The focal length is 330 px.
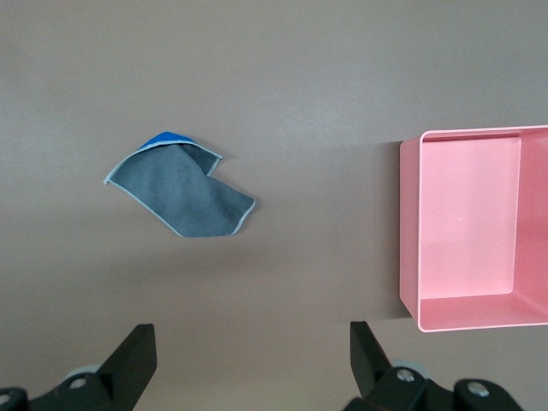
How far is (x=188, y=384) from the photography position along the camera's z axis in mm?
656

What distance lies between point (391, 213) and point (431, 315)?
0.189 metres

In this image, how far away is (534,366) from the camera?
658 millimetres

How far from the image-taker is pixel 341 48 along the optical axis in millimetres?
559

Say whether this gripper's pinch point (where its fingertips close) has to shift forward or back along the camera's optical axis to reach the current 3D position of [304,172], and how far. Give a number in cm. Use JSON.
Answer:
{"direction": "forward", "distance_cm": 42.9}

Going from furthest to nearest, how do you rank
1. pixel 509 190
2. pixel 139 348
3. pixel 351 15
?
1. pixel 509 190
2. pixel 351 15
3. pixel 139 348

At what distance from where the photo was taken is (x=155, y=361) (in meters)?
0.149

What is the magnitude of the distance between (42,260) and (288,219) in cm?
46.5

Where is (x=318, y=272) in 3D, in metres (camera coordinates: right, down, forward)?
(0.080, 0.124, 0.623)

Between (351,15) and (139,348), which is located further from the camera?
(351,15)

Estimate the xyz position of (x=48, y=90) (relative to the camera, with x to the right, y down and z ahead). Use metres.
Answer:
(-0.393, -0.201, 0.566)

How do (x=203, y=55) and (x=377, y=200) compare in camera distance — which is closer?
(x=203, y=55)

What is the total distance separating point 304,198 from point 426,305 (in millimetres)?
302

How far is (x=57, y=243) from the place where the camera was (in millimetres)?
609

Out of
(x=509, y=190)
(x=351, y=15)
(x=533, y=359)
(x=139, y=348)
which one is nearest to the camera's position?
(x=139, y=348)

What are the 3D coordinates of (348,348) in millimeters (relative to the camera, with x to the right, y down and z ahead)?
(143, 277, 648)

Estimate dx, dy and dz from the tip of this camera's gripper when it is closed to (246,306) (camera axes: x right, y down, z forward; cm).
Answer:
(-4.6, 13.1, 46.8)

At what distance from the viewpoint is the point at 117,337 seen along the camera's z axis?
2.097ft

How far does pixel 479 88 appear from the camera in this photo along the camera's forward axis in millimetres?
572

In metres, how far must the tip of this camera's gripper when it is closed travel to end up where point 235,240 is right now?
0.453

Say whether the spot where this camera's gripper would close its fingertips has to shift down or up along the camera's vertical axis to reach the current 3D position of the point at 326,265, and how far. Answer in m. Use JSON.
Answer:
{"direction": "down", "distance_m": 0.049}

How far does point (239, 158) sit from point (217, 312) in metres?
0.294

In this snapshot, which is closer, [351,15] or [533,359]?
[351,15]

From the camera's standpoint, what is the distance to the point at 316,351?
0.648 meters

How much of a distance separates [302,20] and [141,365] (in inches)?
22.45

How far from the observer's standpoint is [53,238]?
0.607 meters

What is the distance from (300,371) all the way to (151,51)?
2.136 feet
